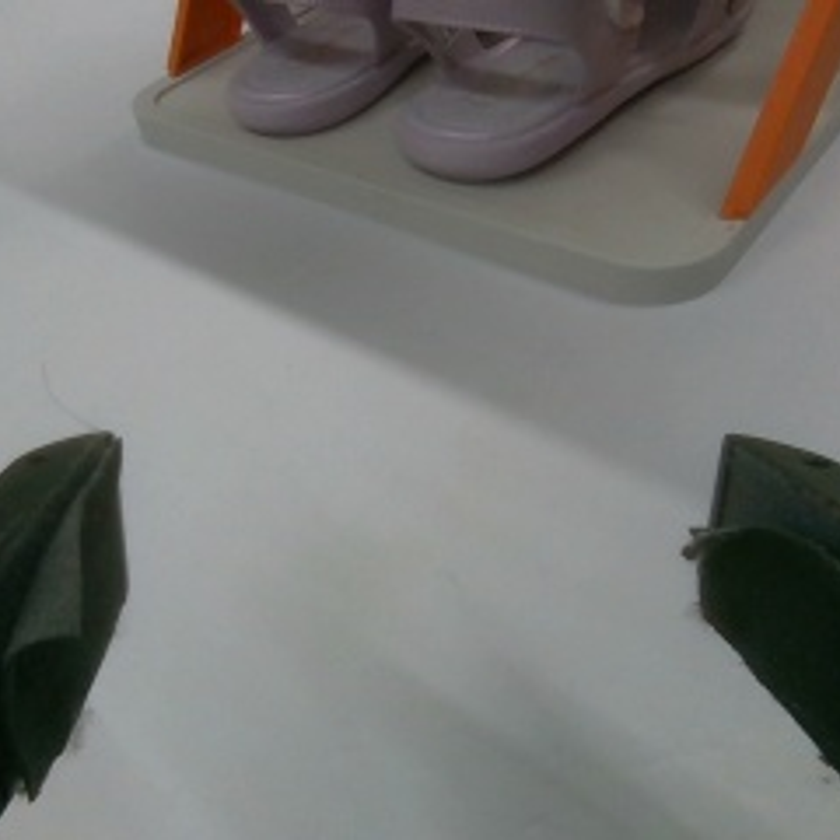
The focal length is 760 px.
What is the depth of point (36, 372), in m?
0.223
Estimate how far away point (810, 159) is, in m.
0.225
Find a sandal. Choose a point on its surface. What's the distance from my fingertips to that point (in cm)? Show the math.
Where the fingertips would meet: pixel (401, 464), depth ≈ 11.2 cm
Sandal: pixel (334, 57), depth ≈ 27.8 cm
Forward = object depth - fingertip depth = 27.8 - 11.2 = 16.6 cm
Right of the fingertips ≈ -1.2 cm
Down from the fingertips ≈ -13.9 cm
Total distance = √(forward² + right² + down²) = √(16.6² + (-1.2)² + (-13.9)²) = 21.7 cm
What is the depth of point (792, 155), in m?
0.208
